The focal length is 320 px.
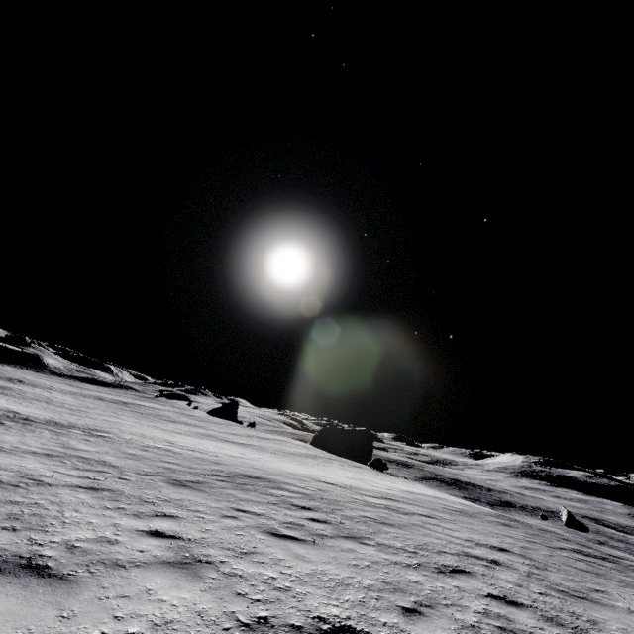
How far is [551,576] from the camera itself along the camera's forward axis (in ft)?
25.0

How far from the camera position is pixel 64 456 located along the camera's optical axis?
9.86 metres

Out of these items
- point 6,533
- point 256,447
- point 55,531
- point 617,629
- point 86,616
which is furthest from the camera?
point 256,447

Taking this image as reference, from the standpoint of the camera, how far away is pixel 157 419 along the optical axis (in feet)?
134

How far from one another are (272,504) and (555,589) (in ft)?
21.3

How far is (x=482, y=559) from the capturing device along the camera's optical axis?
7.52 metres

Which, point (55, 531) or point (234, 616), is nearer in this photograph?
point (234, 616)

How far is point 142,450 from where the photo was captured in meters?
14.5

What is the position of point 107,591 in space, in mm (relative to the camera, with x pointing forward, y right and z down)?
(3361, -2222, 2915)

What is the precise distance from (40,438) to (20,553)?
37.7 feet

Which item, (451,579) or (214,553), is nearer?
(214,553)

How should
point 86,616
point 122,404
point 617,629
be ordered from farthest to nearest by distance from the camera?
point 122,404 > point 617,629 > point 86,616

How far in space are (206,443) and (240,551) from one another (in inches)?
847

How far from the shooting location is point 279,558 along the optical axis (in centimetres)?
515

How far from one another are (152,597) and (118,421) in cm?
2967

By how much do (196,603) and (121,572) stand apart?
3.55 ft

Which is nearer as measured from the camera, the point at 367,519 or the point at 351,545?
the point at 351,545

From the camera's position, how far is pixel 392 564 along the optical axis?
5922 millimetres

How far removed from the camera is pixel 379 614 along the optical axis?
3.99 meters

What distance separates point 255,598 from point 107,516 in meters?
3.34

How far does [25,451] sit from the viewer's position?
9438 mm

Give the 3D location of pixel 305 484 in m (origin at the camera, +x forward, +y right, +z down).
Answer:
(13.22, -0.48, 7.00)

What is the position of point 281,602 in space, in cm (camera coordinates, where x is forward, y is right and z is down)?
(382, -42, 344)
